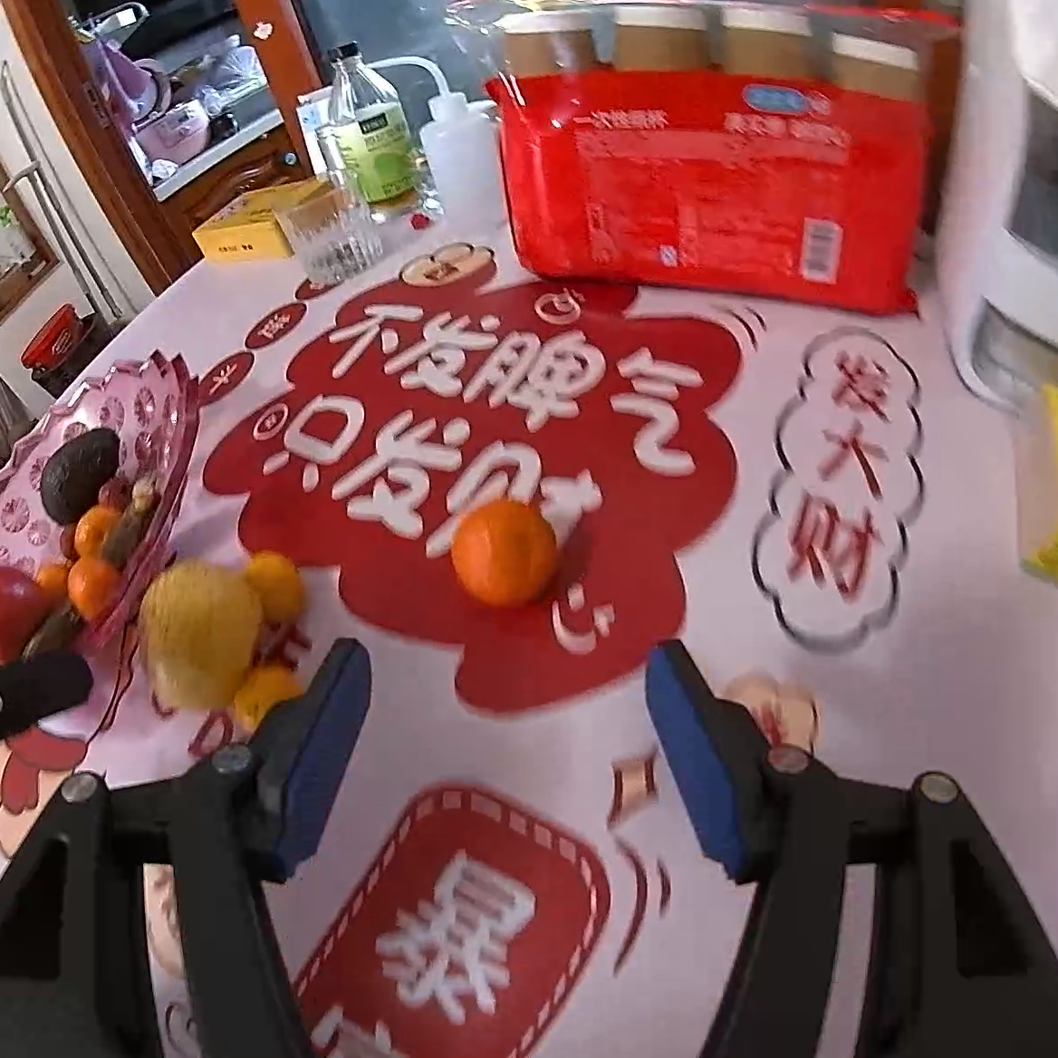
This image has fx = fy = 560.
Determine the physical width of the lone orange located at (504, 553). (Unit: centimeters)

It measures about 4.4 cm.

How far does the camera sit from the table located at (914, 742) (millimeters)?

168 mm, roughly.

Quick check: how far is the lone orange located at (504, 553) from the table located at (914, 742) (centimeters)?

About 19.4 cm apart.

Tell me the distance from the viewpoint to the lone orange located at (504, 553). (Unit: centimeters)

21.9 cm.

